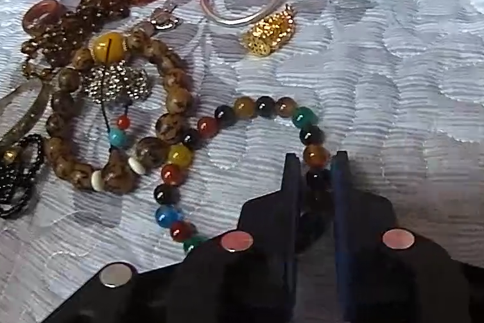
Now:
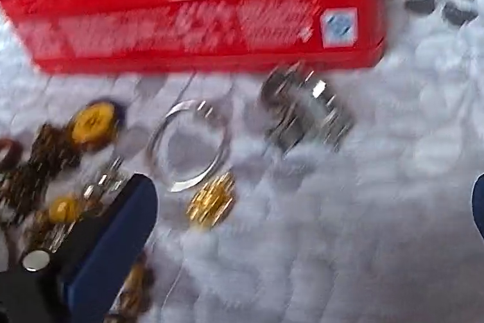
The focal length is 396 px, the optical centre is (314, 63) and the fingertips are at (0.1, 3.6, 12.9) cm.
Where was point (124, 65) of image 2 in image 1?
out of view
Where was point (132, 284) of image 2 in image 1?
[175, 109]
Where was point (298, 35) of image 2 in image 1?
out of view
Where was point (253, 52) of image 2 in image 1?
out of view
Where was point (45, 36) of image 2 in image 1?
out of view
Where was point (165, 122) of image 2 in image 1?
out of view
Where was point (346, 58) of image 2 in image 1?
out of view
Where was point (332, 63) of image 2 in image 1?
out of view
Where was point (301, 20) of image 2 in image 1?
out of view
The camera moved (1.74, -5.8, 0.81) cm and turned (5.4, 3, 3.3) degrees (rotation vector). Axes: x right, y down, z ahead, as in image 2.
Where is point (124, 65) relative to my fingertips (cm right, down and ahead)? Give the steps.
In image 1: out of view, so can't triangulate
Depth by eye ≈ 22.3 cm
Right of the camera ≈ -11.7 cm
Down from the camera ≈ 0.1 cm
From the fingertips = (right, down, depth) - fingertips = (-11.7, 0.1, 22.3) - (0.1, 3.6, 12.9) = (-11.8, -3.5, 9.4) cm
If I closed now, would that point be between the fingertips? no
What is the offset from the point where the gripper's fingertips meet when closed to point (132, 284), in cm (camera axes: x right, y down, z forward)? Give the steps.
In image 1: (175, 109)
Lens distortion: too large to triangulate
Depth by eye ≈ 13.4 cm
Right of the camera ≈ -7.6 cm
Down from the camera ≈ 9.3 cm
From the fingertips = (right, down, depth) - fingertips = (-7.6, 9.3, 13.4) - (0.1, 3.6, 12.9) = (-7.7, 5.7, 0.5) cm
If I closed now, would that point be between the fingertips? no
